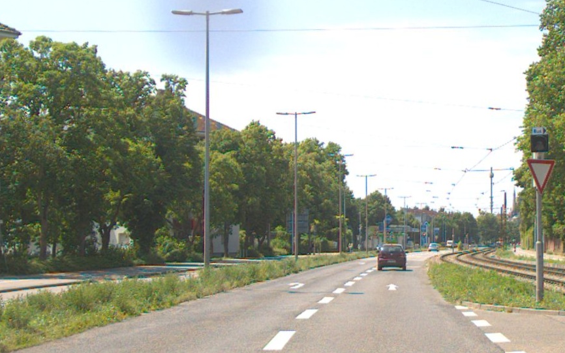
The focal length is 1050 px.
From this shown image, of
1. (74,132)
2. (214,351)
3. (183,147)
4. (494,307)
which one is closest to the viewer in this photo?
(214,351)

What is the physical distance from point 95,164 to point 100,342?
150 ft

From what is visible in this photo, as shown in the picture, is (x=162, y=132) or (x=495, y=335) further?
(x=162, y=132)

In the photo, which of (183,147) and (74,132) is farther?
(183,147)

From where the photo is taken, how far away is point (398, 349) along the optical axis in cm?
1494

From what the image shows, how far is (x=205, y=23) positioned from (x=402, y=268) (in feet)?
88.7

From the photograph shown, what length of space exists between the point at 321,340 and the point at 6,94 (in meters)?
41.5

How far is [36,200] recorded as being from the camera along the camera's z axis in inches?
2366

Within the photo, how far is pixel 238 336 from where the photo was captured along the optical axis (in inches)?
698

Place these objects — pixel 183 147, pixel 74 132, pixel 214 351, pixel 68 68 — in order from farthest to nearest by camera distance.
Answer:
pixel 183 147 → pixel 74 132 → pixel 68 68 → pixel 214 351

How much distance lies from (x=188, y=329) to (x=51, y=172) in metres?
35.1

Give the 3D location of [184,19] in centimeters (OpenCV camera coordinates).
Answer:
(-319, -494, 3564)

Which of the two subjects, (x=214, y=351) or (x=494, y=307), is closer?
(x=214, y=351)

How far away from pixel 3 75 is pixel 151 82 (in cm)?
2147

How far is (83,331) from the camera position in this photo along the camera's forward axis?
18.5m

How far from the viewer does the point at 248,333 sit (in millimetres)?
18547

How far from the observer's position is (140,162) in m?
69.4

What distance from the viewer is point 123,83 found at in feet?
221

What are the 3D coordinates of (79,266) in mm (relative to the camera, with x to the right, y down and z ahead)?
(-11675, 5019, 62814)

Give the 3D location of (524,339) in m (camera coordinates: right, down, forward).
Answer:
(3.72, 2.39, 15.84)

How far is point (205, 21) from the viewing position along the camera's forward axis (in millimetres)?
35733

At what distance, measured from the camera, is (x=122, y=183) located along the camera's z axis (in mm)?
66202

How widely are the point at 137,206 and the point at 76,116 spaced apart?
13.1m
